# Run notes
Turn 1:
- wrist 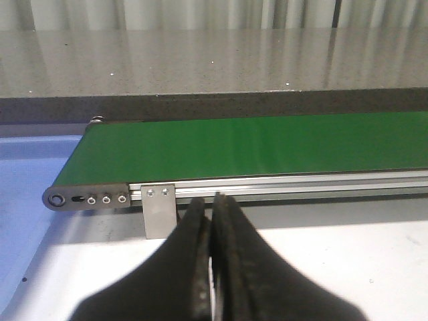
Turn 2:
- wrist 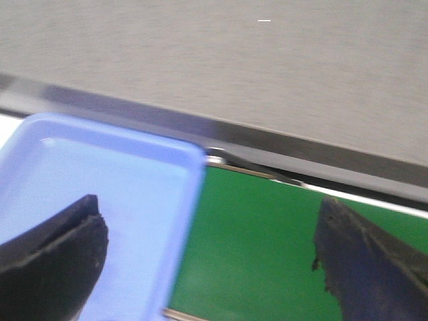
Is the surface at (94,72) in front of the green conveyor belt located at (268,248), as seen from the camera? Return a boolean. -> false
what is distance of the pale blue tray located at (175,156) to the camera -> 44.4 centimeters
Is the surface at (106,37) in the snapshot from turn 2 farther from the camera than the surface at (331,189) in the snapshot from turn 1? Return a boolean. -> true
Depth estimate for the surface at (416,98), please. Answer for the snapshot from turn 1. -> 52.1 centimeters
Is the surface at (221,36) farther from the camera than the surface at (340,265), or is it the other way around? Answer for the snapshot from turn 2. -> the surface at (221,36)
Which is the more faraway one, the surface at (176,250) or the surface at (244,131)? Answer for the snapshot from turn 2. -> the surface at (244,131)
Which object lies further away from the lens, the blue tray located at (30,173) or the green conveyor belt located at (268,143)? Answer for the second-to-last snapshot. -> the blue tray
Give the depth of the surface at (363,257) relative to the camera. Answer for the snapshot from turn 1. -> 33.2 centimeters
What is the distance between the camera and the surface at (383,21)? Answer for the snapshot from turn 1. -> 110.4 centimeters
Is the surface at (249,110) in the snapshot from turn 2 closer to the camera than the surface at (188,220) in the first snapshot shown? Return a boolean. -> false
